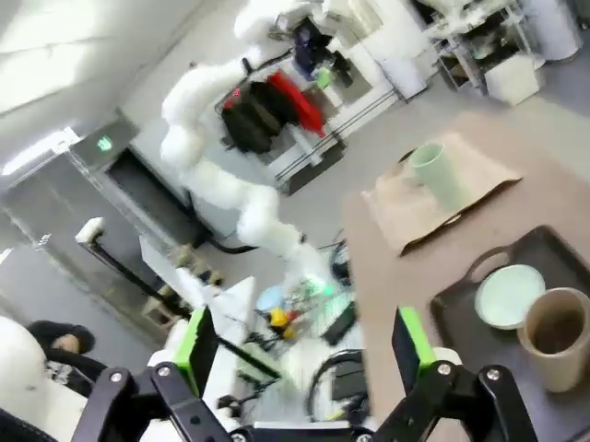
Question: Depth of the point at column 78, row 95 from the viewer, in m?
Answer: The depth is 2.599 meters.

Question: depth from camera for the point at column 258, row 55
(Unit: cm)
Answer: About 77.7 centimeters from the camera.

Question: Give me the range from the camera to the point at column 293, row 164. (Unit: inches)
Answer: Close to 176.2 inches.

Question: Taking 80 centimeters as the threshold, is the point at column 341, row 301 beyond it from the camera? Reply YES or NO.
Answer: YES

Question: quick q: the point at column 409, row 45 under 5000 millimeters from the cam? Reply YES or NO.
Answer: YES

